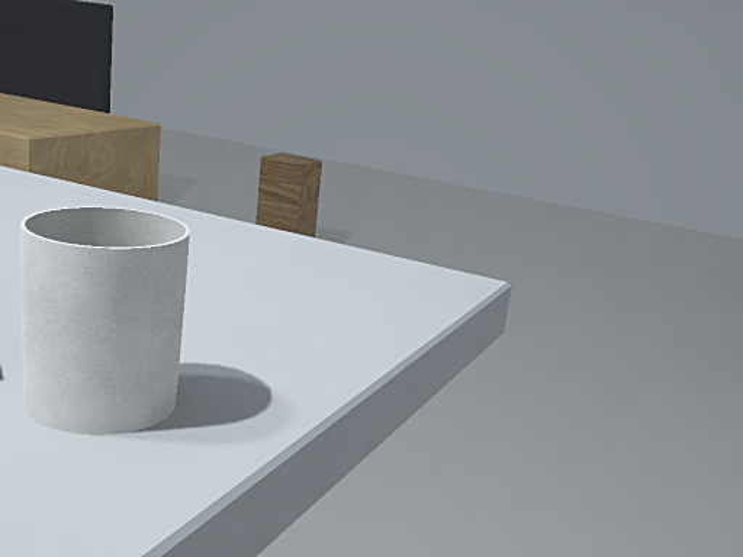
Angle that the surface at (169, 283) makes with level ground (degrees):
89 degrees
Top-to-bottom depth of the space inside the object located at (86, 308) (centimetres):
5.4 cm
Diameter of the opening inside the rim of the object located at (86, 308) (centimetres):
4.6 cm
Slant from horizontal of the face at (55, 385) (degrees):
88 degrees
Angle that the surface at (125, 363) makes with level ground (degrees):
88 degrees
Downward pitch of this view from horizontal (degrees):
17 degrees
